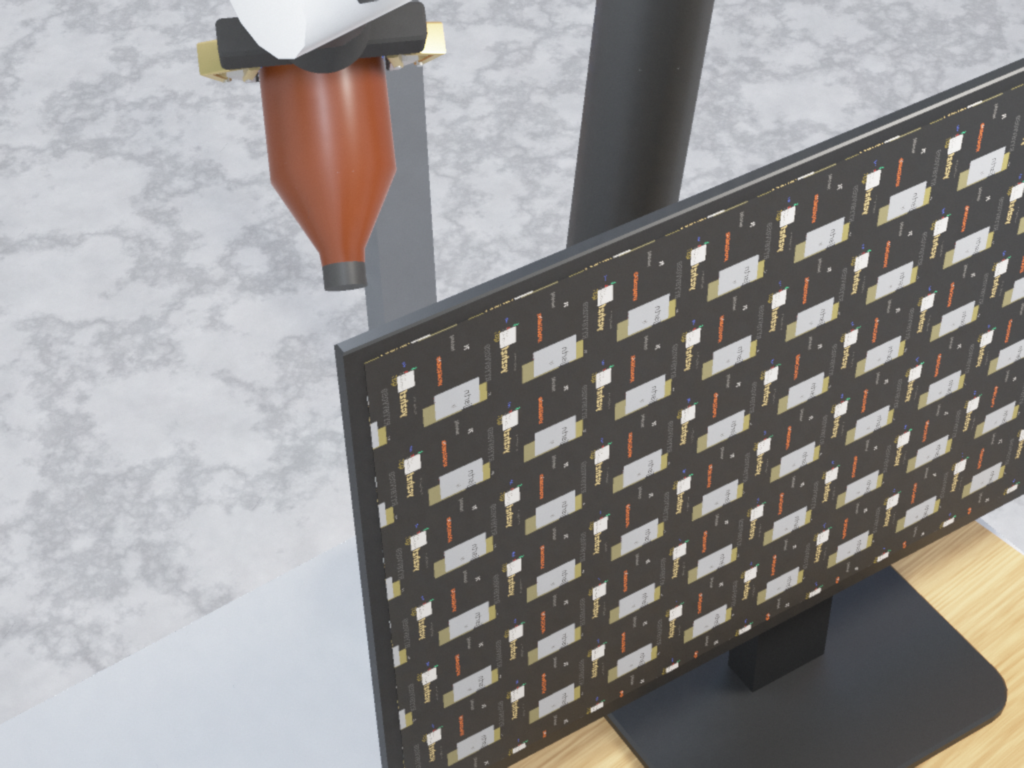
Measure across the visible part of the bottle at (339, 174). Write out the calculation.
Real span ≈ 8.6 cm
Opposite edges: (270, 182), (395, 168)
Span in the image = √((395 - 270)² + (182 - 168)²) = 126 px
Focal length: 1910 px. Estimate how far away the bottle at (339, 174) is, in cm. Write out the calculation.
Depth = focal length · real span / span in the image = 1910 · 8.6 / 126 = 130.4 cm
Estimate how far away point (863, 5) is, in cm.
332.2
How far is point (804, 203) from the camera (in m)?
0.880
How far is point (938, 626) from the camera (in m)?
1.193
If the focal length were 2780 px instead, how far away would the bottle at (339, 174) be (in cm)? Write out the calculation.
Depth = focal length · real span / span in the image = 2780 · 8.6 / 126 = 189.7 cm
